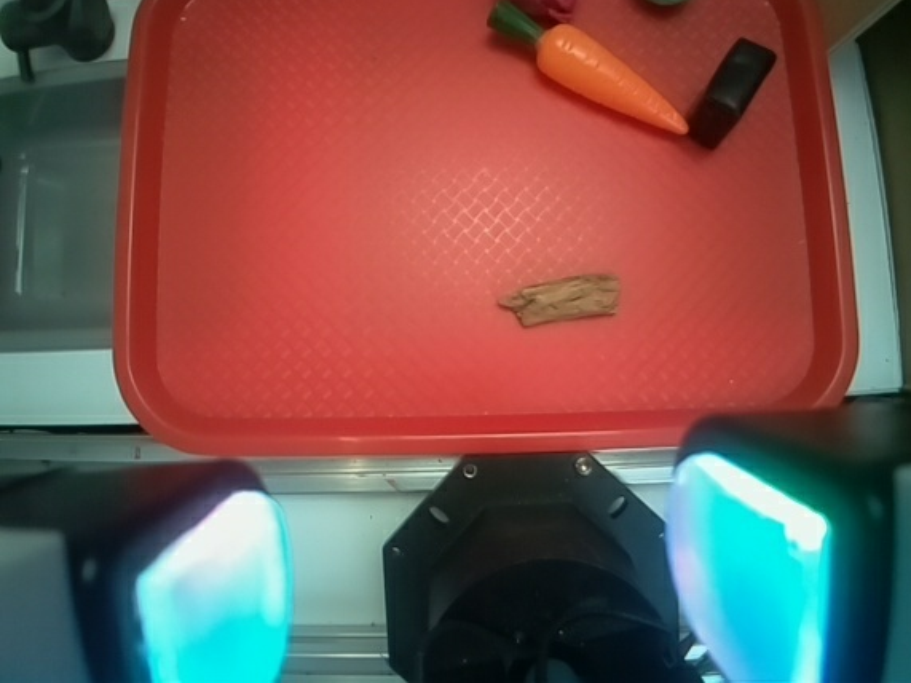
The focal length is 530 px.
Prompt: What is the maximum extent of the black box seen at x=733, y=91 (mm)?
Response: 56 mm.

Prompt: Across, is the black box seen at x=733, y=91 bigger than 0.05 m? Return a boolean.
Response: False

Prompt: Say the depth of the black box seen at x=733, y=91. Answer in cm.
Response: 25.7 cm.

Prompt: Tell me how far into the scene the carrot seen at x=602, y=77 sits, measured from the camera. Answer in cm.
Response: 28.5 cm.

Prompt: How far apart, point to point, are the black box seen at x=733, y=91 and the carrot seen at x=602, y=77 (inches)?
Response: 2.7 in.

